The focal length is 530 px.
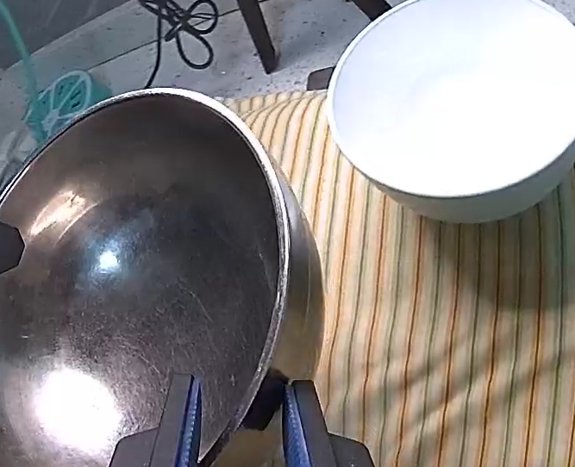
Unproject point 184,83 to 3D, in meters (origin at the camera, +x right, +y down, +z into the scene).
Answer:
(-0.084, -0.127, 0.433)

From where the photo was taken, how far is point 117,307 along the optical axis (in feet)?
0.62

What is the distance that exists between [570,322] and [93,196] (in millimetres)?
195

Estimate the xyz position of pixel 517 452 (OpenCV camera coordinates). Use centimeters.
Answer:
(9.2, 8.4, 18.4)

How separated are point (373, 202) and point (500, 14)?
0.11 metres

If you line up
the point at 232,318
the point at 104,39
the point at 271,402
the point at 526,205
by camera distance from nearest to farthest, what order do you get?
1. the point at 271,402
2. the point at 232,318
3. the point at 526,205
4. the point at 104,39

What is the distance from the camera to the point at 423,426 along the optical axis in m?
0.21

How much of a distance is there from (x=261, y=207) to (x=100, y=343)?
0.08 meters

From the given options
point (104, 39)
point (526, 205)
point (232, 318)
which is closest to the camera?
point (232, 318)

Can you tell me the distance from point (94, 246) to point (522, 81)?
17.5 centimetres

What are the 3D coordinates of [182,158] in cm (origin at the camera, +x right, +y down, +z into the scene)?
(-3.5, -2.5, 17.7)

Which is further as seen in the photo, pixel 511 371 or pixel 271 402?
pixel 511 371

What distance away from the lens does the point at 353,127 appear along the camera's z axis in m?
0.21

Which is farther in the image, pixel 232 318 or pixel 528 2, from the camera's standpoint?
pixel 528 2

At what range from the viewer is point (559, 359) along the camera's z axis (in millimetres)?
189

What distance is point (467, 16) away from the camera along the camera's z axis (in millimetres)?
207

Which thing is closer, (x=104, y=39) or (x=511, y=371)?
(x=511, y=371)

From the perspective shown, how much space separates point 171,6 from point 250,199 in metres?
0.23

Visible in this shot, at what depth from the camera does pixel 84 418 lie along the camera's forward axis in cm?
17.3

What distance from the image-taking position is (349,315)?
0.24m

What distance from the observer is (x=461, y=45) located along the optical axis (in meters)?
0.20

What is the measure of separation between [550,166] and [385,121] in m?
0.07

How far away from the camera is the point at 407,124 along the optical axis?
19.8cm
